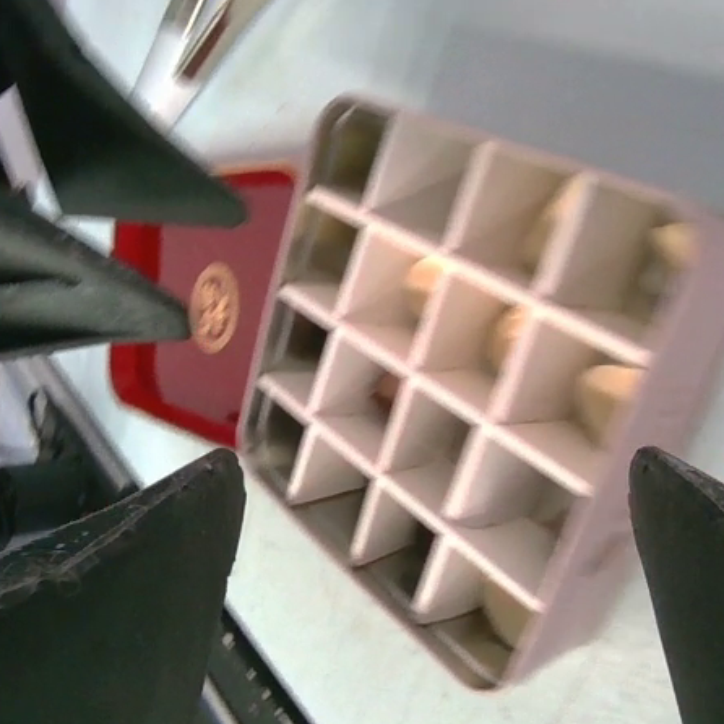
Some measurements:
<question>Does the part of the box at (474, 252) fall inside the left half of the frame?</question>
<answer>no</answer>
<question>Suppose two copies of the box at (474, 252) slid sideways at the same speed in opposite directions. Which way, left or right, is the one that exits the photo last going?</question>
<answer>left</answer>
